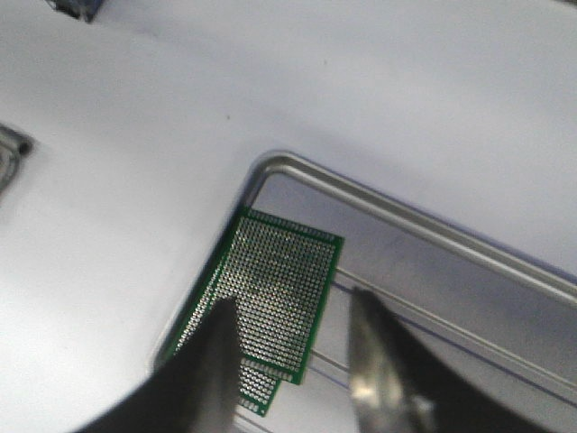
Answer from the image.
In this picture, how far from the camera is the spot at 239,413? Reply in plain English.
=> Estimated at 22.7 cm.
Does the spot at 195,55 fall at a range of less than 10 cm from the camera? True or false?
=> False.
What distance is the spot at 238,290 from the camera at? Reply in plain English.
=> Roughly 24.2 cm.
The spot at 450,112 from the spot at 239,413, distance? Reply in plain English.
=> Straight line: 20.4 cm.
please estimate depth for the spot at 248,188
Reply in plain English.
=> 25.3 cm.
